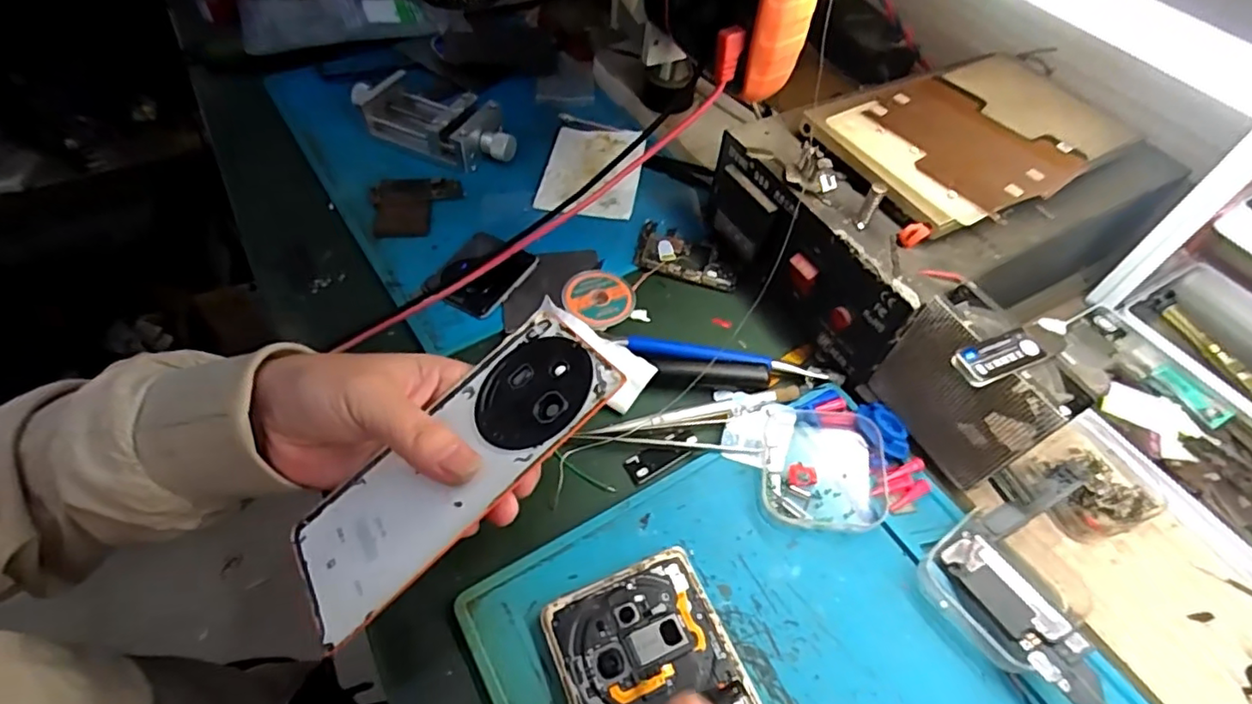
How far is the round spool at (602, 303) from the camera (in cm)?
38.6
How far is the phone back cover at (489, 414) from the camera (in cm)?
27.0
